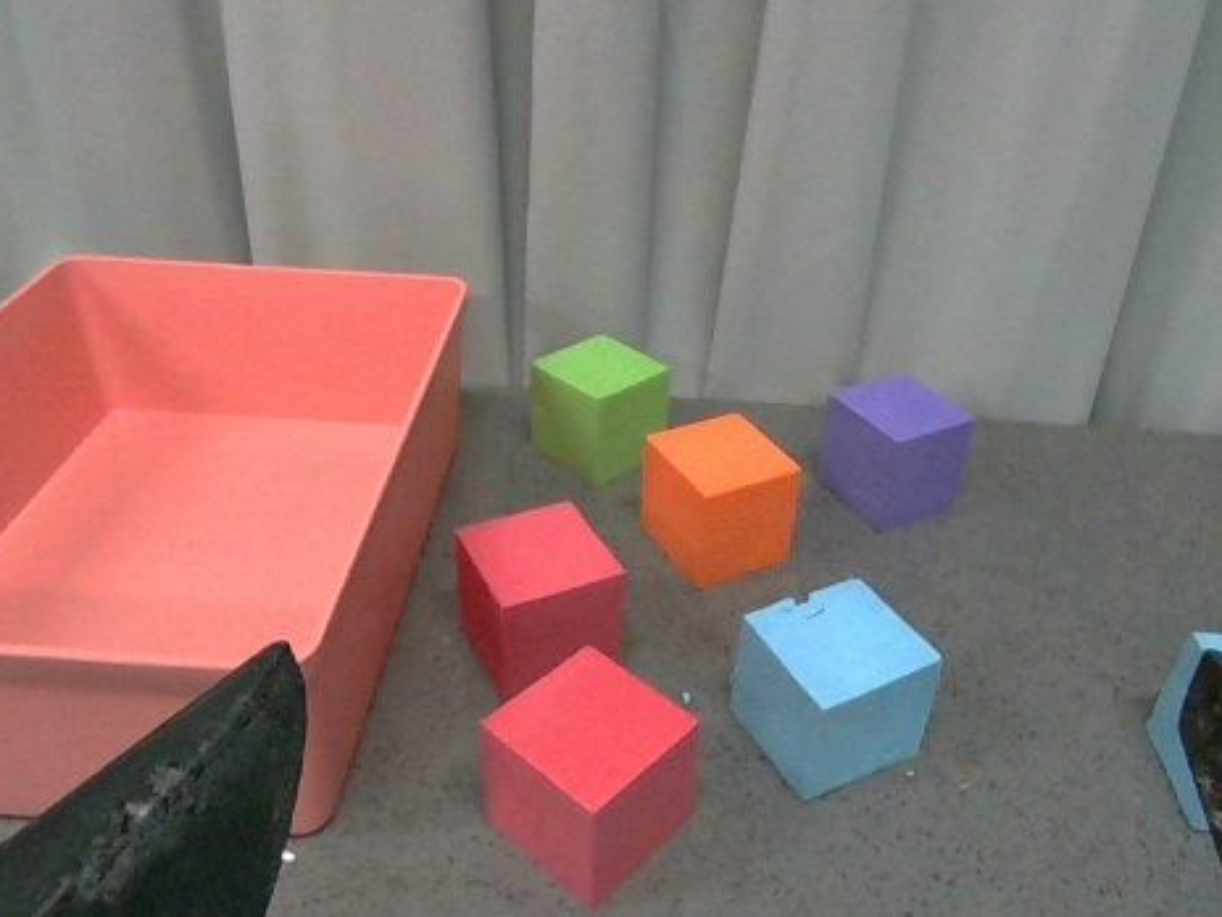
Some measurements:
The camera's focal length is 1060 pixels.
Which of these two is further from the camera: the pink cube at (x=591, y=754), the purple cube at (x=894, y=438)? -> the purple cube
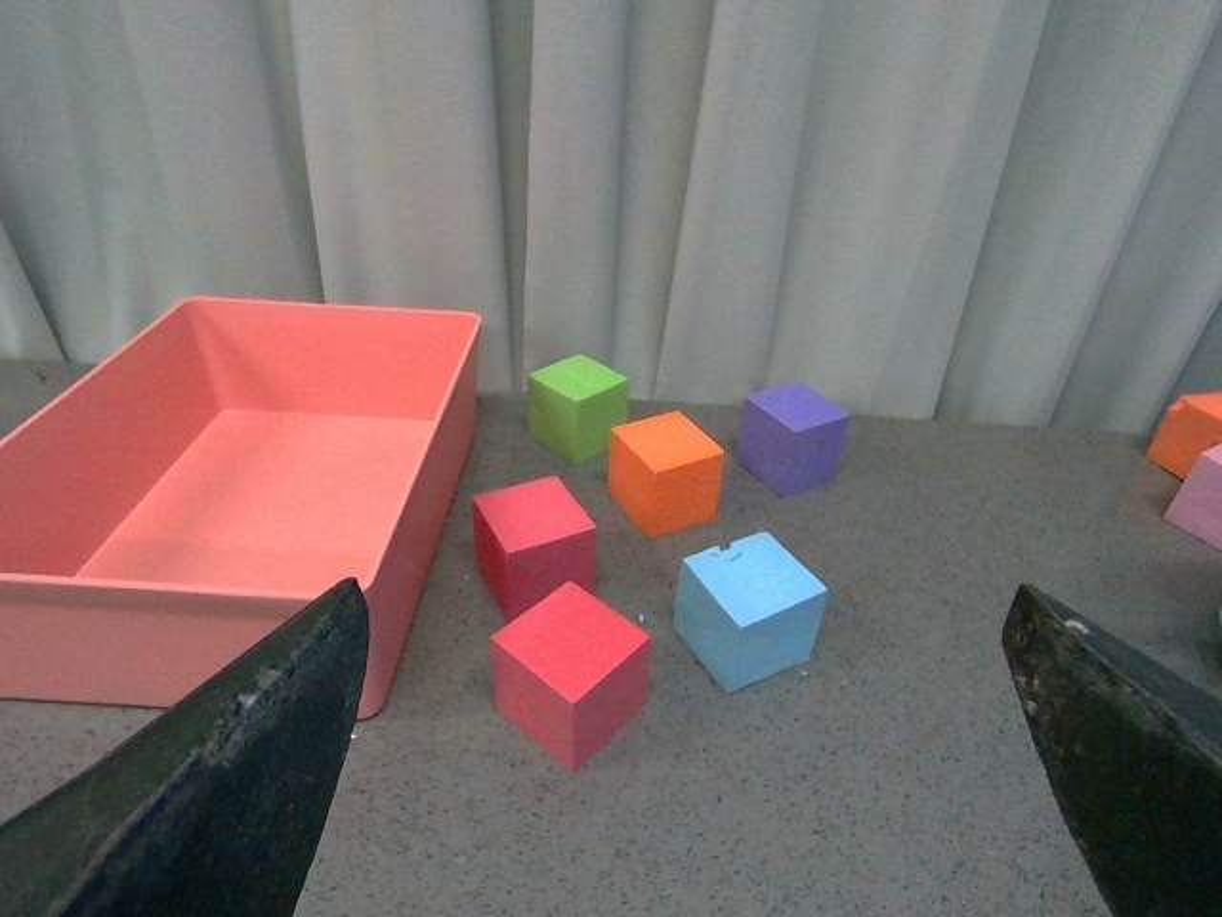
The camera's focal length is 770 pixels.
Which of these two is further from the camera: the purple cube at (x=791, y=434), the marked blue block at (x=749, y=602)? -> the purple cube
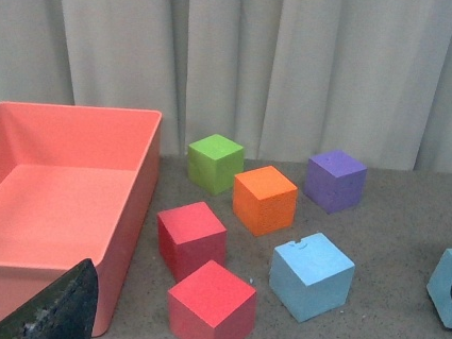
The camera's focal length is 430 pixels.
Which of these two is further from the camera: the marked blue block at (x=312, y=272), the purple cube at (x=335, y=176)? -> the purple cube
